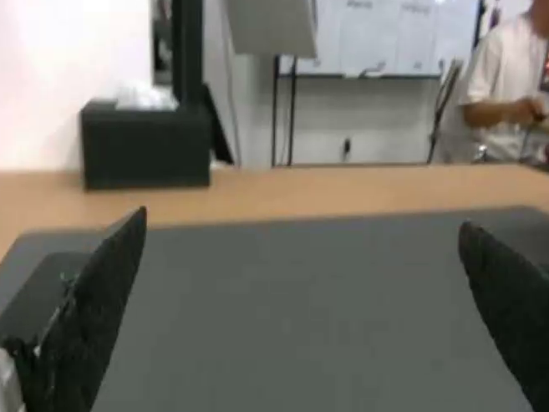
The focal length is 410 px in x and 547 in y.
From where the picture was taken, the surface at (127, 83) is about 742 mm away.
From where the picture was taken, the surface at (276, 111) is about 2903 mm away.
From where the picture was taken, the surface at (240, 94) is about 3038 mm away.
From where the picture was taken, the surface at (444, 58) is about 3247 mm away.
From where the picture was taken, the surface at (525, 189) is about 836 mm away.
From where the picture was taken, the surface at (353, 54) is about 2995 mm away.
